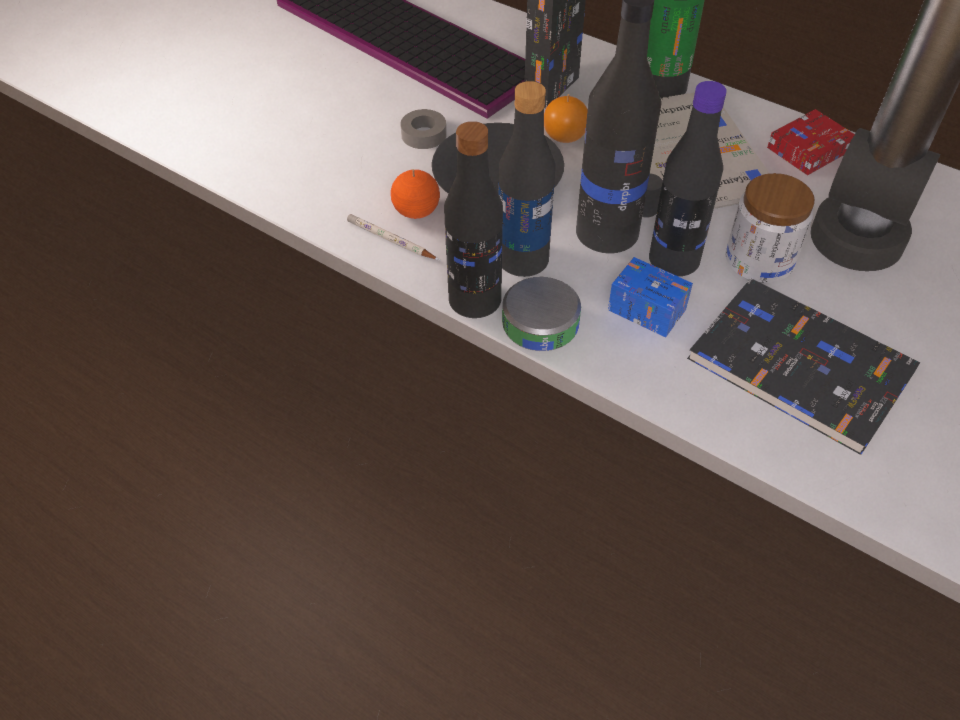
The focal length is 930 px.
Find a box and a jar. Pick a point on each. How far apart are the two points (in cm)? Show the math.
Box: pixel (649, 296), depth ~ 99.1 cm
Jar: pixel (770, 227), depth ~ 99.7 cm
Difference across the image ~ 15.1 cm
Depth difference = 99.7 - 99.1 = 0.6 cm
Distance = sqrt(difference across the image**2 + depth difference**2) = sqrt(15.1**2 + 0.6**2) = 15.1 cm
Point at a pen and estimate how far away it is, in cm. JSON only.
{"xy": [390, 236], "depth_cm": 110.3}
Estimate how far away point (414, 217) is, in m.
1.12
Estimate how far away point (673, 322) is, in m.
1.01
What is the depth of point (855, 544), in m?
0.88
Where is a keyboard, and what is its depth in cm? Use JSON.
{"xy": [421, 48], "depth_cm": 133.9}
